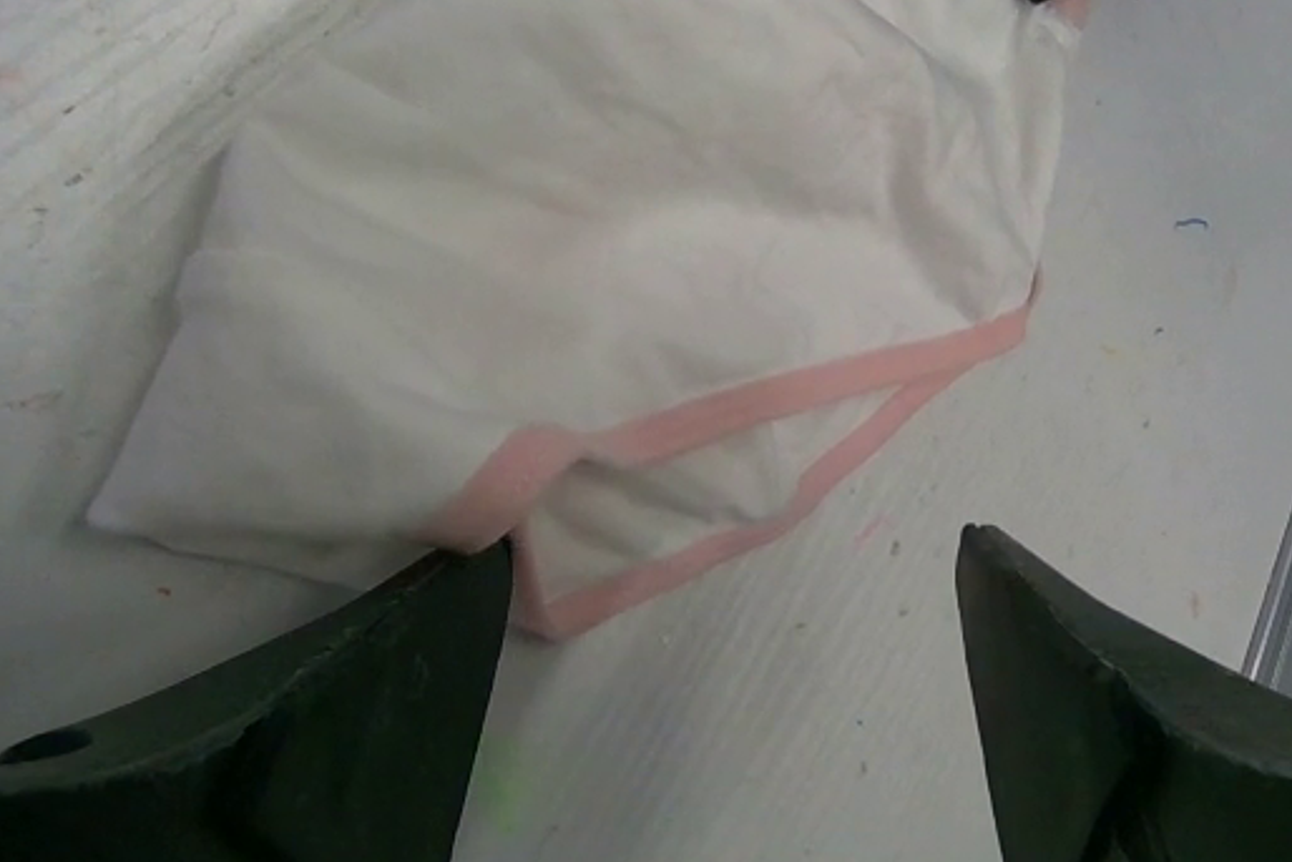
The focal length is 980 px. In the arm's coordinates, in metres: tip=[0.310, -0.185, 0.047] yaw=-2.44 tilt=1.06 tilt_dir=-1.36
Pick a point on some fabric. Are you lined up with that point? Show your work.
Fabric: pixel (604, 245)
Going straight down, the gripper lands at: (612, 519)
Offset right in the image ≈ -0.003 m
Offset up in the image ≈ 0.049 m
Image right, in the arm's axes = (cos(yaw), sin(yaw)) = (cos(-2.44), sin(-2.44)) = (-0.764, -0.645)
Image up, in the arm's axes = (-sin(yaw), cos(yaw)) = (0.645, -0.764)
Move = offset right · image right + offset up · image up = -0.003 · (-0.764, -0.645) + 0.049 · (0.645, -0.764) = (0.034, -0.036) m
New position = tip + move = (0.310, -0.185) + (0.034, -0.036) = (0.344, -0.221) m
Distance to move = √(0.034² + (-0.036)²) = 0.050 m
Lined up (within 0.02 m)? 0.050 ≥ 0.02, so no
